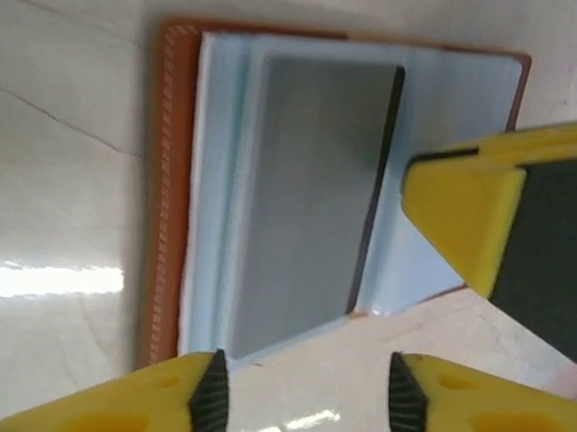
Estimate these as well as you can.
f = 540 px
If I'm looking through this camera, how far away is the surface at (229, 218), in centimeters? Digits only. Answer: 14.1
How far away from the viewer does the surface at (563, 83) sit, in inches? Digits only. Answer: 9.9
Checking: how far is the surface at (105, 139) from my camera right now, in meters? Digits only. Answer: 0.124
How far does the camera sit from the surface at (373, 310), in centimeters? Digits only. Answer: 20.3
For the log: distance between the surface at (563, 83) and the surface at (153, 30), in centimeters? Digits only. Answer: 21.0
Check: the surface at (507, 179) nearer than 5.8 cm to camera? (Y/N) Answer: N
